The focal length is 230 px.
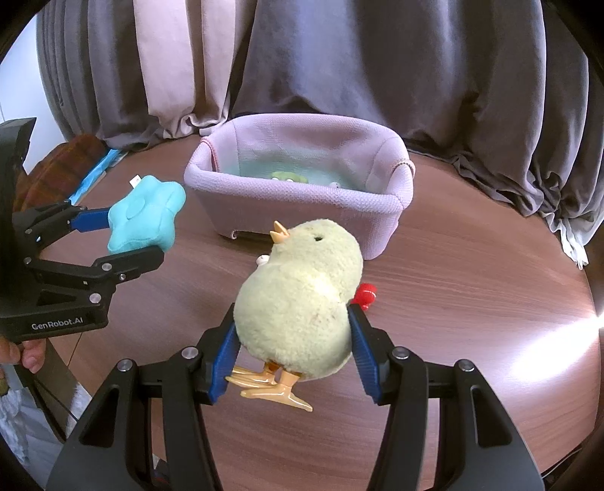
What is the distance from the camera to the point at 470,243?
27.1 cm

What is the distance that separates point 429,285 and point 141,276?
365 mm

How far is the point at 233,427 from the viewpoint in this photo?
0.15 metres

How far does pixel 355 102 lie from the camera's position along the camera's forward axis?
1.329ft

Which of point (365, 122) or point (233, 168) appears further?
point (233, 168)

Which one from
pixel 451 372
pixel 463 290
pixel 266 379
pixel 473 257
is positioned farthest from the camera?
pixel 473 257

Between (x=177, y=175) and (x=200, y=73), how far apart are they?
0.25 meters

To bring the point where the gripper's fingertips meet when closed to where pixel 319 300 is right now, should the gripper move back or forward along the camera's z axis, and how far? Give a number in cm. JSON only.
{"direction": "back", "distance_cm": 4.4}

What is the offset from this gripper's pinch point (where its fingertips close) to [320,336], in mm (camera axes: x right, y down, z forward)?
(8, -3, -47)

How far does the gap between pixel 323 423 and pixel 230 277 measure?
18.3cm

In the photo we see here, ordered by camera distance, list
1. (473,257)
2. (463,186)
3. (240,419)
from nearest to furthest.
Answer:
(240,419), (473,257), (463,186)

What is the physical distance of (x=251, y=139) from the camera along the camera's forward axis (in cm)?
28.5

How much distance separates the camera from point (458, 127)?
0.34 metres

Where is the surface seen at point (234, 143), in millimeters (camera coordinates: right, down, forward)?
(-81, -136, 279)

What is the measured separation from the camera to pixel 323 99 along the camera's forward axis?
1.335ft

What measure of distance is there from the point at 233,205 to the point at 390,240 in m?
0.20

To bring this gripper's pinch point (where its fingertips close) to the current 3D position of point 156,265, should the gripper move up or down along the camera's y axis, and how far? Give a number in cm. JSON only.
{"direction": "up", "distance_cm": 2.3}

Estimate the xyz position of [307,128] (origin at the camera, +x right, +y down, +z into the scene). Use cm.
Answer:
(1.6, -15.0, 27.1)

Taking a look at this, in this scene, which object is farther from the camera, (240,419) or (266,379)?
(240,419)

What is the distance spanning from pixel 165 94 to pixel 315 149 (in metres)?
0.37

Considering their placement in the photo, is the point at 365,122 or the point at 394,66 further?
the point at 394,66

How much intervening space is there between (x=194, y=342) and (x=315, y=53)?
486mm

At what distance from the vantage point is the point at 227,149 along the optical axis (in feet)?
0.89

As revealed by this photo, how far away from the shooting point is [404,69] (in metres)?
0.29

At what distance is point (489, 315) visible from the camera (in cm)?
20.0

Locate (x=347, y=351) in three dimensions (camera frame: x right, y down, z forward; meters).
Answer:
(0.023, 0.046, 0.092)

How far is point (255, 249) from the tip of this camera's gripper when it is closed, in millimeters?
164
